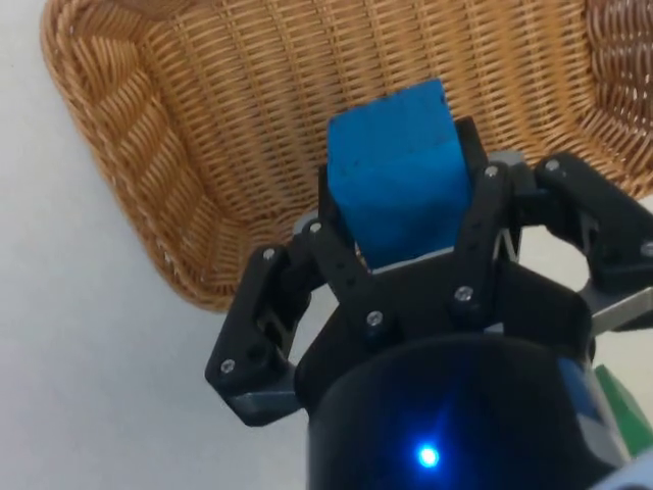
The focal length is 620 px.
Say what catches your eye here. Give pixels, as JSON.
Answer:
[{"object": "blue cube", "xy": [396, 172]}]

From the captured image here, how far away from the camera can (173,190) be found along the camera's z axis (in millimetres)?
364

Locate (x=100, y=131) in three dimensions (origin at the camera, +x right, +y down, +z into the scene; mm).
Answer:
(-114, -63, 314)

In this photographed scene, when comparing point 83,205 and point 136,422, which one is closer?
point 83,205

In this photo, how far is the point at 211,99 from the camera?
0.360 metres

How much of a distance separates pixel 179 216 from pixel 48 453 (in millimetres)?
290

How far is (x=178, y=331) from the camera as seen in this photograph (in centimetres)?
46.1

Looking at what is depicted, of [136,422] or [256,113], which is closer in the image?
[256,113]

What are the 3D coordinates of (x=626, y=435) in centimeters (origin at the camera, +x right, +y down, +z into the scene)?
(22.2, 13.4, 46.6)

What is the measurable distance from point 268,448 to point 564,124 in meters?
0.346

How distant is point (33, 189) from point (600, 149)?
0.349 metres

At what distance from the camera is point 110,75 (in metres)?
0.324

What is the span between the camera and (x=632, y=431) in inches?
18.42

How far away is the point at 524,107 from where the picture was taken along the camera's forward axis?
37.2 cm

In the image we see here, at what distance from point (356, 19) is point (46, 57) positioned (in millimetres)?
160

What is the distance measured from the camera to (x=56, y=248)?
1.383 ft

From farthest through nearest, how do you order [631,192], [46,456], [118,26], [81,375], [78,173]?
1. [46,456]
2. [81,375]
3. [78,173]
4. [631,192]
5. [118,26]

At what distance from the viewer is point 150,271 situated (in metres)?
0.432
